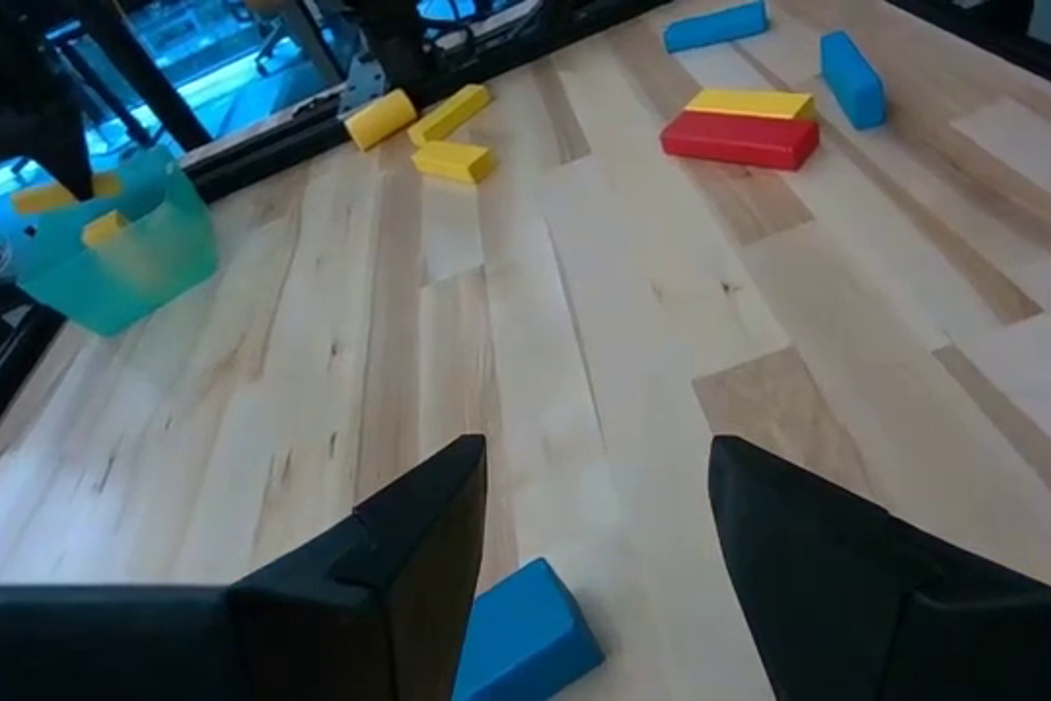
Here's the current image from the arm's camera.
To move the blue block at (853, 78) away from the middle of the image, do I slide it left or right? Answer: right
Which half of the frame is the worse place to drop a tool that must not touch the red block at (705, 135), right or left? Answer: right
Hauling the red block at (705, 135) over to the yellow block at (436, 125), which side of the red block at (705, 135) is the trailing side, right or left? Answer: right
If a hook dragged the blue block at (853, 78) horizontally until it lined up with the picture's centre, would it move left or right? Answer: left
